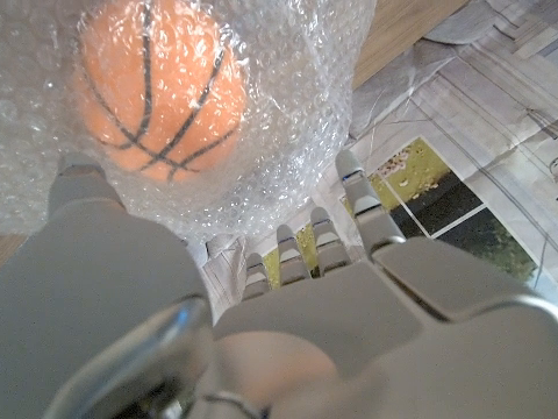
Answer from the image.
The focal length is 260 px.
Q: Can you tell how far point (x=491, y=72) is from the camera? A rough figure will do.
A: Estimated at 0.40 m.
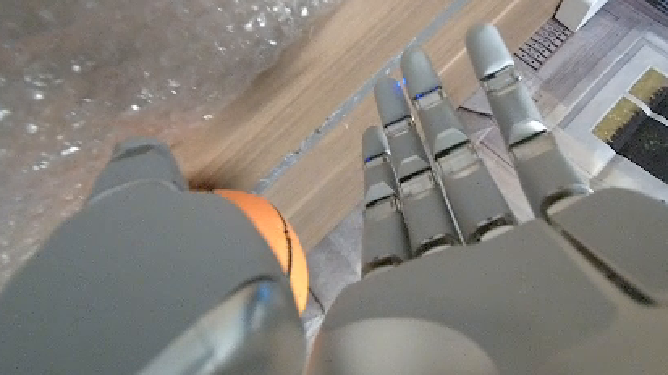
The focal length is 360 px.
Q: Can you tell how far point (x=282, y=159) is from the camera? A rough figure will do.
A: Estimated at 0.31 m.
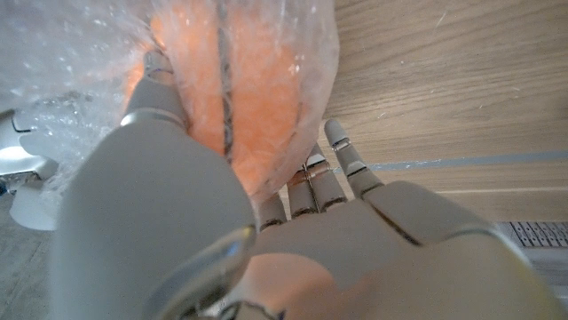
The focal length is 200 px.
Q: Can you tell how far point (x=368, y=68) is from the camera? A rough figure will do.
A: Estimated at 0.16 m.
